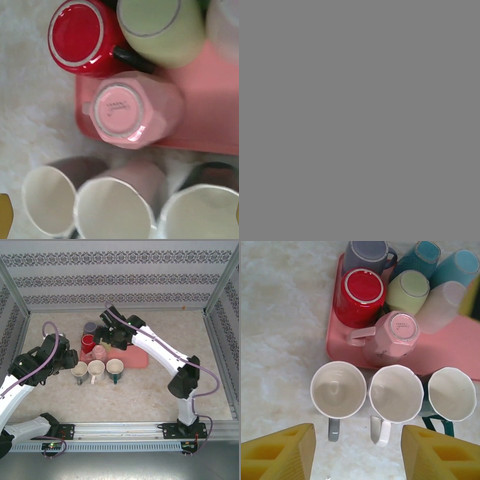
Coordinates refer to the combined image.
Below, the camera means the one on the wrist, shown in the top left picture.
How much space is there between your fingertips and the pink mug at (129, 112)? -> Around 4.5 inches to the pink mug at (129, 112).
